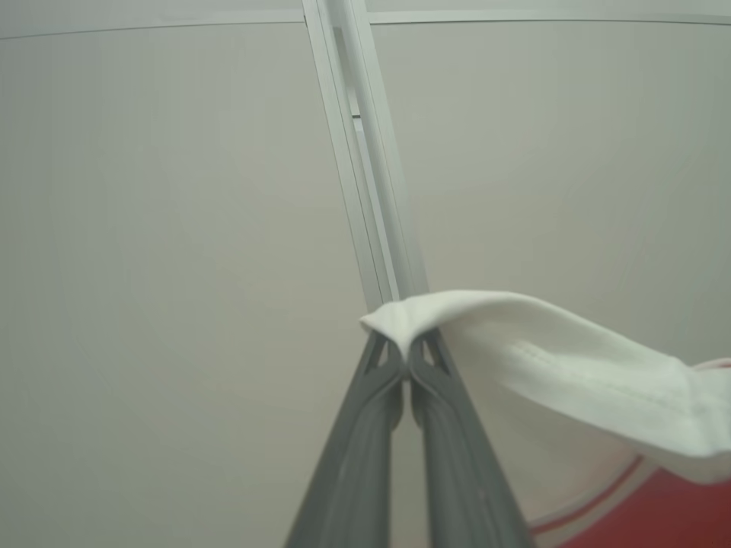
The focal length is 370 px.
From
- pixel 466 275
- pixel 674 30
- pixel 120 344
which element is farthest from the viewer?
pixel 674 30

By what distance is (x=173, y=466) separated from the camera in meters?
0.342

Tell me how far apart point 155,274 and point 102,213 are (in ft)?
0.243

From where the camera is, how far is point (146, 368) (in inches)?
13.89

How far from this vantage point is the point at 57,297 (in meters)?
0.351

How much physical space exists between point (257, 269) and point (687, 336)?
57.6 centimetres

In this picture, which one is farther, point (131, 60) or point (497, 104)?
point (497, 104)

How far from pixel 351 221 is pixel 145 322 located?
0.708ft

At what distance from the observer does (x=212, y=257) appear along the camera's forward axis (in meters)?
0.379

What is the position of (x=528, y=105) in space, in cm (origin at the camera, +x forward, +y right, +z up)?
(47.3, 21.4, 22.3)

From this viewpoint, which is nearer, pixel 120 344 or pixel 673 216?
pixel 120 344

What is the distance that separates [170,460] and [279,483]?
0.098 m

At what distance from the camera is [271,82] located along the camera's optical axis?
0.414 metres

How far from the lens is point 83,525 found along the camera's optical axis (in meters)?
0.322

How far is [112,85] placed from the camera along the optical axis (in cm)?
38.5

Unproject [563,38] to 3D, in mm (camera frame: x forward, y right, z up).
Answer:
(489, 273, 329)

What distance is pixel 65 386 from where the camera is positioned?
13.36 inches
